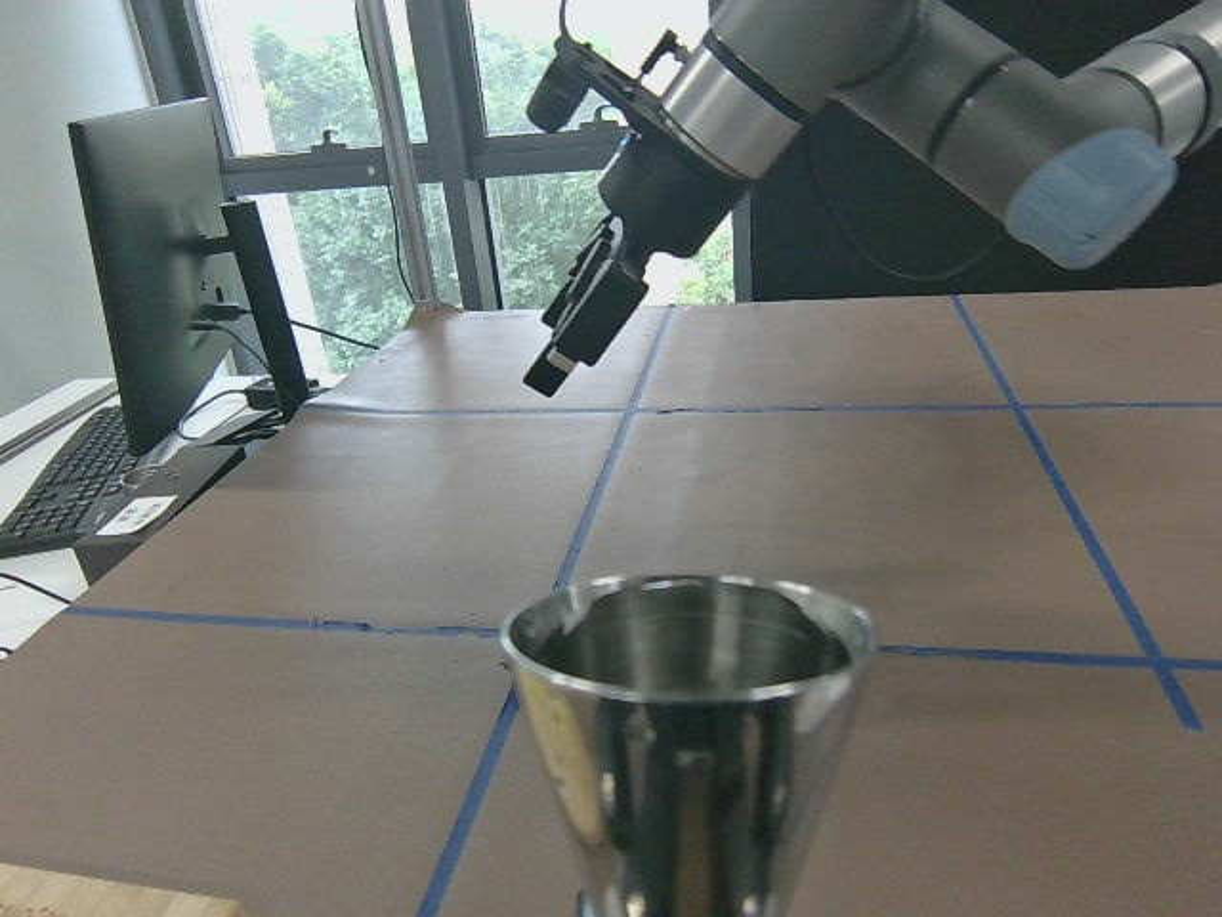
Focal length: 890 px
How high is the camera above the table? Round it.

0.38 metres

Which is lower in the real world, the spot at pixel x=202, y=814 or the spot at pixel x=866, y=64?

the spot at pixel x=202, y=814

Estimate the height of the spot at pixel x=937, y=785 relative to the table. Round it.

0.00 metres

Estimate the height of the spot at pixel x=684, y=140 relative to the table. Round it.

0.32 metres

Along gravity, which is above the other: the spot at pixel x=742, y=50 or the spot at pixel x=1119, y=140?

the spot at pixel x=742, y=50

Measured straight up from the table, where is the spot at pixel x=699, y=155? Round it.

0.32 metres

